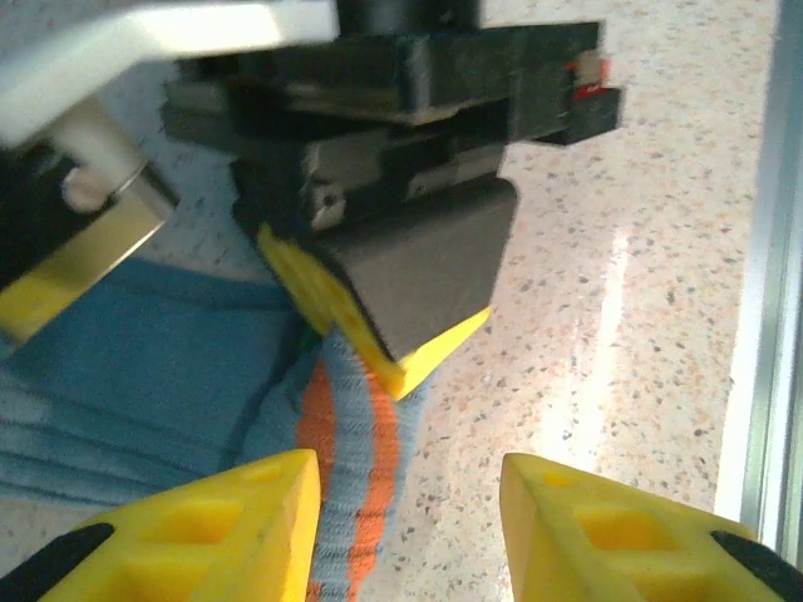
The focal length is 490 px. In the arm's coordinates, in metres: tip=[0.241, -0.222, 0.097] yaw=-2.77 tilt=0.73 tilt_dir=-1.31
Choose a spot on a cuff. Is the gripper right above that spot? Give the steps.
Cuff: at (351, 439)
Spot straight below the gripper: (393, 461)
Error right in the picture ≈ -0.012 m
Error up in the picture ≈ 0.006 m
Picture right, in the arm's axes = (cos(yaw), sin(yaw)) = (cos(-2.77), sin(-2.77)) = (-0.932, -0.363)
Picture up, in the arm's axes = (-sin(yaw), cos(yaw)) = (0.363, -0.932)
Move = error right * picture right + error up * picture up = -0.012 * (-0.932, -0.363) + 0.006 * (0.363, -0.932) = (0.013, -0.001) m
Goal = tip + move = (0.241, -0.222) + (0.013, -0.001) = (0.254, -0.223) m
Length of the move = sqrt(0.013^2 + (-0.001)^2) = 0.013 m
Lined up (within 0.02 m)? 0.013 < 0.02, so yes
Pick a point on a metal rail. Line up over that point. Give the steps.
Metal rail: at (772, 314)
Spot straight below the gripper: (393, 461)
Error right in the picture ≈ 0.161 m
Error up in the picture ≈ 0.054 m
Picture right, in the arm's axes = (cos(yaw), sin(yaw)) = (cos(-2.77), sin(-2.77)) = (-0.932, -0.363)
Picture up, in the arm's axes = (-sin(yaw), cos(yaw)) = (0.363, -0.932)
Move = error right * picture right + error up * picture up = 0.161 * (-0.932, -0.363) + 0.054 * (0.363, -0.932) = (-0.130, -0.109) m
Goal = tip + move = (0.241, -0.222) + (-0.130, -0.109) = (0.111, -0.331) m
Length of the move = sqrt((-0.130)^2 + (-0.109)^2) = 0.170 m
Lined up to begin with (within 0.02 m)? 0.170 >= 0.02, so no
